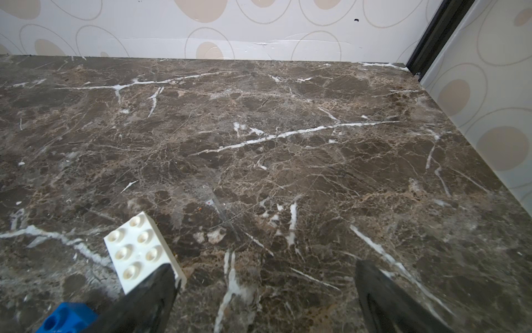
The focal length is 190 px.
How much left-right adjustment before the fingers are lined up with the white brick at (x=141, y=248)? Left 95 mm.
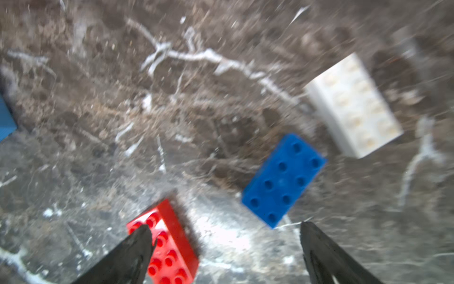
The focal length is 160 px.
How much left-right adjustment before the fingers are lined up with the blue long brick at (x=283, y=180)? Right 42 mm.
